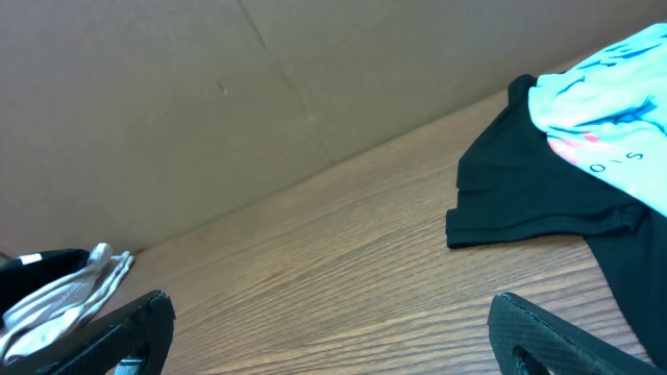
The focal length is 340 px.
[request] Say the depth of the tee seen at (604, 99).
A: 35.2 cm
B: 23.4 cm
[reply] A
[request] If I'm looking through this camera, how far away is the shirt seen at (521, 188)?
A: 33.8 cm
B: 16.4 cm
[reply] A
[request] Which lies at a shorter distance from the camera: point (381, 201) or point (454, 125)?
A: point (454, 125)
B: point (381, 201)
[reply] B
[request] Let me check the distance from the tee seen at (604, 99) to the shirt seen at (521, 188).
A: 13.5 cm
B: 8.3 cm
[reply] A
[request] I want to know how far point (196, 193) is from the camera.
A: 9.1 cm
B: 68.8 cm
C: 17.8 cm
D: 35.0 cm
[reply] B
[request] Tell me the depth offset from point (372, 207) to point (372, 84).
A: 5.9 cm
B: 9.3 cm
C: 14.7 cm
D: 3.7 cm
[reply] B
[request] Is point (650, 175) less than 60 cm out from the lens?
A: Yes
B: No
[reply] A
